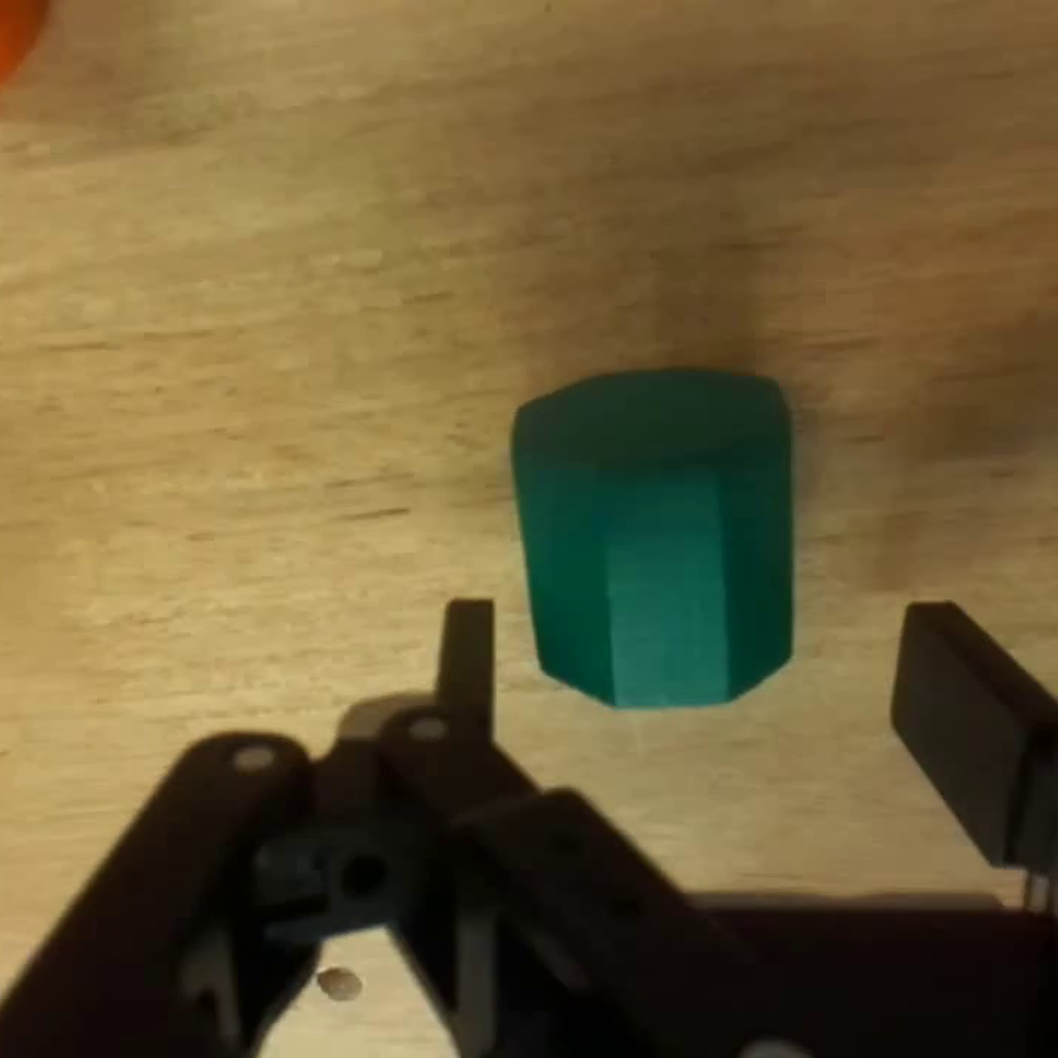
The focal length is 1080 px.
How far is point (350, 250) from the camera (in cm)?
16.3
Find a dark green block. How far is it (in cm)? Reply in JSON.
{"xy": [650, 450], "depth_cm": 13.8}
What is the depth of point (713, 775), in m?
0.20
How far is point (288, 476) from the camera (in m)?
0.18
